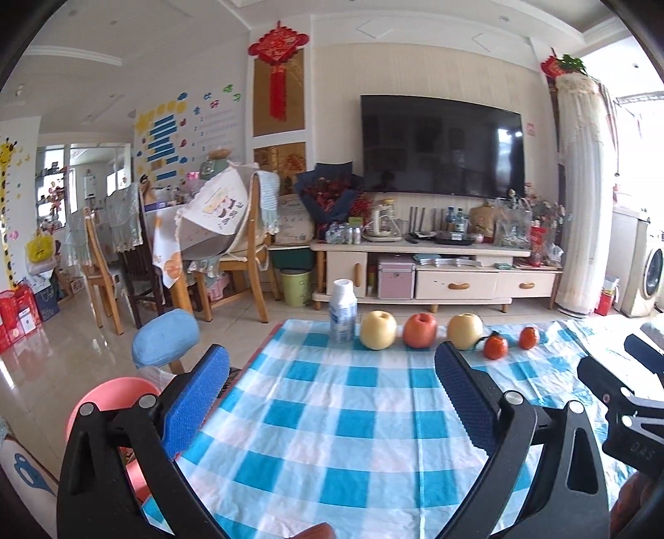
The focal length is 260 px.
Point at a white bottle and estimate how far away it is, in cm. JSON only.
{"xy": [342, 302], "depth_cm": 52.2}
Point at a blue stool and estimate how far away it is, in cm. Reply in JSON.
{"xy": [167, 337], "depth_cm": 59.7}
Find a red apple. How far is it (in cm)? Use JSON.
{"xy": [420, 328], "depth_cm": 49.4}
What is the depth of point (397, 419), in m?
0.335
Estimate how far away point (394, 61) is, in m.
1.345
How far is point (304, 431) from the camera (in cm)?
32.0
